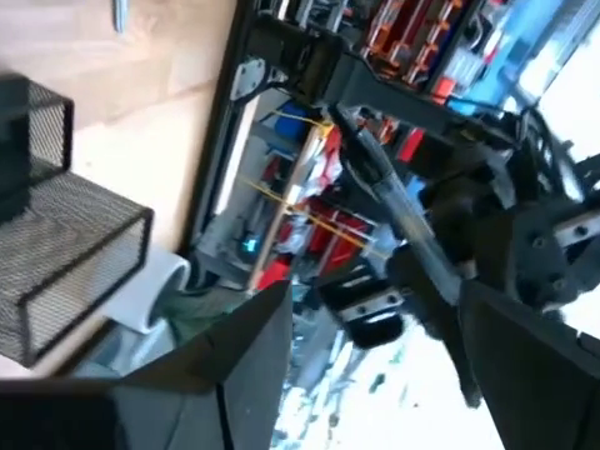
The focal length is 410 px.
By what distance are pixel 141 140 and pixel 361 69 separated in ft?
0.848

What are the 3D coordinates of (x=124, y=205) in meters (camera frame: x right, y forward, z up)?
(-0.112, 0.269, 0.012)

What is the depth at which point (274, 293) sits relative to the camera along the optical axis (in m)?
0.094

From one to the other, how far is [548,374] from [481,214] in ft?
0.528

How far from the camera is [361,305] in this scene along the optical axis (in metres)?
0.237

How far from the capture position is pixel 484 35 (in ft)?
6.140

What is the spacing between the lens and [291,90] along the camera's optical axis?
1.666 feet

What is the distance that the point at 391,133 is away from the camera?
2113 millimetres

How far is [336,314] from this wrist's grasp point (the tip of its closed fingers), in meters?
0.137

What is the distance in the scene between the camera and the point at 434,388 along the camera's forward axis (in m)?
4.241

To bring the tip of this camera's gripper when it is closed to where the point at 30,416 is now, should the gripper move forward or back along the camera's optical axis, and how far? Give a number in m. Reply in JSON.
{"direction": "back", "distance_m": 0.070}

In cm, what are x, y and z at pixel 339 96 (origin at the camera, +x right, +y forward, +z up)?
(4.9, 48.7, 15.5)

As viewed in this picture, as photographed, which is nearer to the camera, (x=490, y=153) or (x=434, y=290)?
(x=434, y=290)

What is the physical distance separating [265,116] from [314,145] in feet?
3.073

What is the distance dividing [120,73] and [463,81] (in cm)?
195.7

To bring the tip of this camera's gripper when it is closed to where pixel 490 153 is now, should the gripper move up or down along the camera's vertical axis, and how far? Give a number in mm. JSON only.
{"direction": "up", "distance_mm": 67}

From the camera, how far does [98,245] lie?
23.5 centimetres

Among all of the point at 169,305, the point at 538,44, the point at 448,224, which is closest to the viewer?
the point at 448,224

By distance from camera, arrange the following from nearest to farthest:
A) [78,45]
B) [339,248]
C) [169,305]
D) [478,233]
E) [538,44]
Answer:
[478,233] < [78,45] < [169,305] < [538,44] < [339,248]

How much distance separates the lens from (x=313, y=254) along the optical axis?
5.309 m

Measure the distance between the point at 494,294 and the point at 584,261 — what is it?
0.136 meters

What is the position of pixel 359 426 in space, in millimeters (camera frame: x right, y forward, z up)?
(776, 5127, -2614)

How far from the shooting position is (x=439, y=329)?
0.674 ft

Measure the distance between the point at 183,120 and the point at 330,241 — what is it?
4.792m

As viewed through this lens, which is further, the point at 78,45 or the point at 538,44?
the point at 538,44

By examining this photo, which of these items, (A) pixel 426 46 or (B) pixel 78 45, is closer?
(B) pixel 78 45

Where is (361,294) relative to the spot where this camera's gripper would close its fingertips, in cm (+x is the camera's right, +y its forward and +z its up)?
(1.8, 13.6, -2.3)
